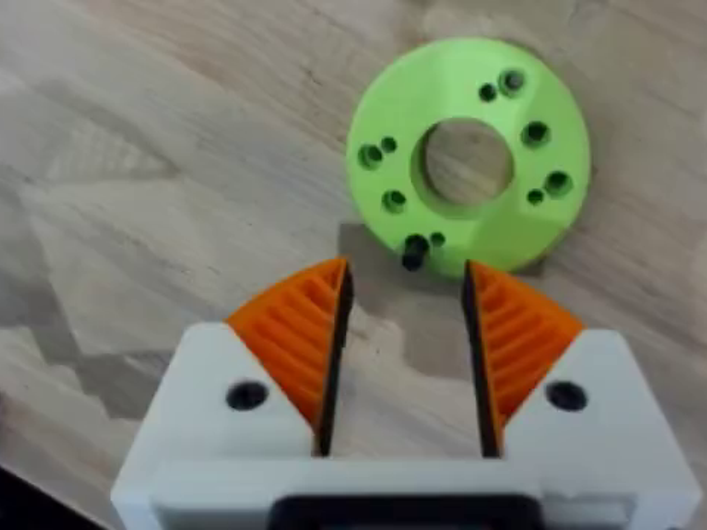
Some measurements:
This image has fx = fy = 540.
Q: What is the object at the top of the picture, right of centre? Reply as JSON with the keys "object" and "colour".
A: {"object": "ring-shaped disc with a large central hole and smaller holes around it", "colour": "lime green"}
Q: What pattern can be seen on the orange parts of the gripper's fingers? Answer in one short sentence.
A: They have a row of parallel ridges or slats.
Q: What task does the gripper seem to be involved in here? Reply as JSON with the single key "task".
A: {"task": "reaching for a small black pin or screw standing in a hole of a round part, either to take it out or having just put it in"}
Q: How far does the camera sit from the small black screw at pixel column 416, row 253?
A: Maybe 0.210 m.
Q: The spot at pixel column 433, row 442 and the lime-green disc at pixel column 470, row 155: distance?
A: Straight line: 0.146 m.
